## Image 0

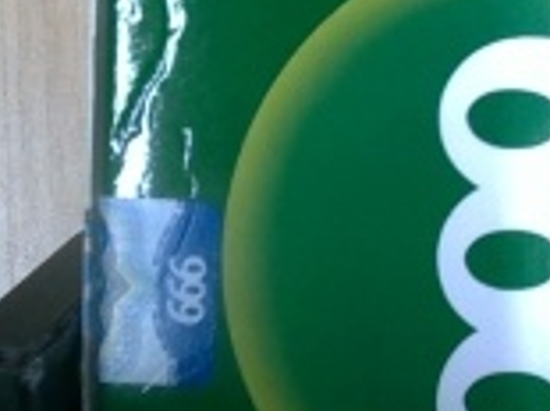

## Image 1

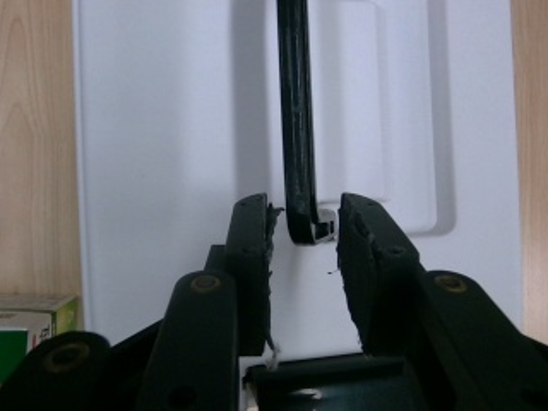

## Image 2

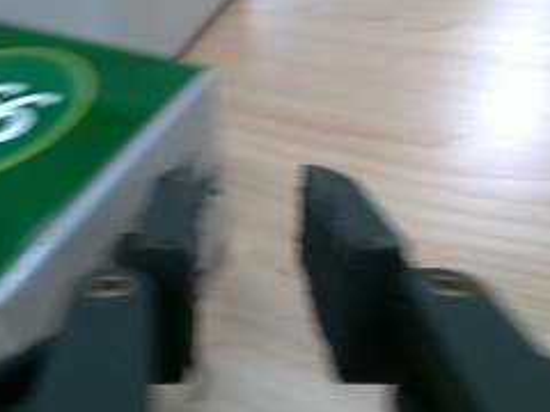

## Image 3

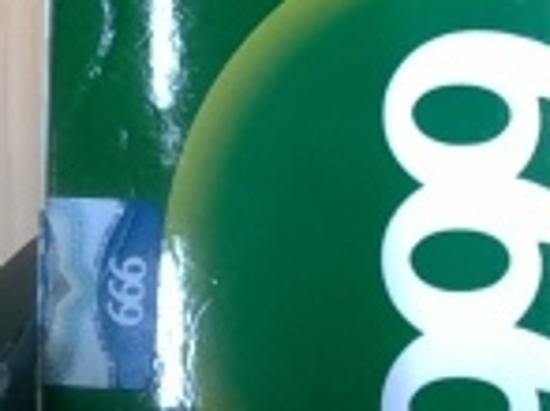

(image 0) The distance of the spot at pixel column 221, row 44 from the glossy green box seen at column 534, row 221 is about 0.027 metres.
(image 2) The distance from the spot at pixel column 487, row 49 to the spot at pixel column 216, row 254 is 0.193 metres.
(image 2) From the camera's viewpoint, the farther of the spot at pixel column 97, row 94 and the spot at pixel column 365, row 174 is the spot at pixel column 365, row 174.
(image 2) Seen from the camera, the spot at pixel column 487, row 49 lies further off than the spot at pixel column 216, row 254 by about 0.105 metres.
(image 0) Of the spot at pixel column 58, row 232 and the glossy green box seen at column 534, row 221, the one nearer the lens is the glossy green box seen at column 534, row 221.
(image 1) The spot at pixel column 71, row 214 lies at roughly 0.257 metres from the camera.
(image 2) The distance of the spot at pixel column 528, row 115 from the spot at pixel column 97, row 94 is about 0.192 metres.
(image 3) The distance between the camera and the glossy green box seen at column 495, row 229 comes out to 0.057 metres.
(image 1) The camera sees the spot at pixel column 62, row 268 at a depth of 0.255 metres.
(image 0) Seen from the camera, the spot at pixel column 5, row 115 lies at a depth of 0.146 metres.
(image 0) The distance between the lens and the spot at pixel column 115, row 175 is 0.061 metres.
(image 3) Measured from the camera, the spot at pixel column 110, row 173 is 0.060 metres away.
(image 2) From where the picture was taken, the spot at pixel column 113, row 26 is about 0.204 metres away.
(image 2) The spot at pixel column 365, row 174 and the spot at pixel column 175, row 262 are 0.143 metres apart.
